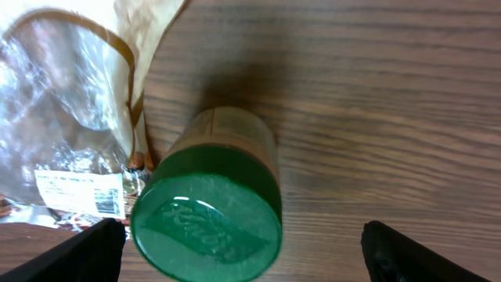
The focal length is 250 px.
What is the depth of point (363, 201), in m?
0.199
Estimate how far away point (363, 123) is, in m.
0.173
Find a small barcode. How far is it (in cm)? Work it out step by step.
Pixel: (106, 198)
Edges: (95, 202), (118, 202)
Size in the image = 118 - 95 = 23 px
Real size ≈ 1.5 cm
Depth = focal length × real size / size in the image = 250 × 1.5 / 23 = 16.3 cm
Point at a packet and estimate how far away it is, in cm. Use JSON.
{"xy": [79, 45], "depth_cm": 13.1}
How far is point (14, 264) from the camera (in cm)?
25.3
